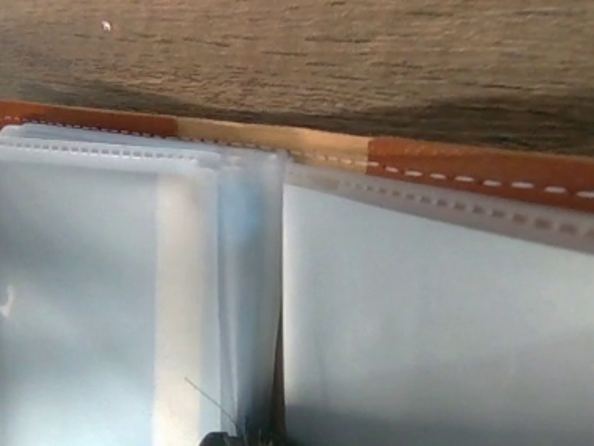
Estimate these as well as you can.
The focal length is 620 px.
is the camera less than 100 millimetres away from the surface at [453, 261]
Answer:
Yes
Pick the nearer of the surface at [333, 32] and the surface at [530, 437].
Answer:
The surface at [530, 437]
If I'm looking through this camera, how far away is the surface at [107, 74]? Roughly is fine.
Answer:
Around 120 millimetres
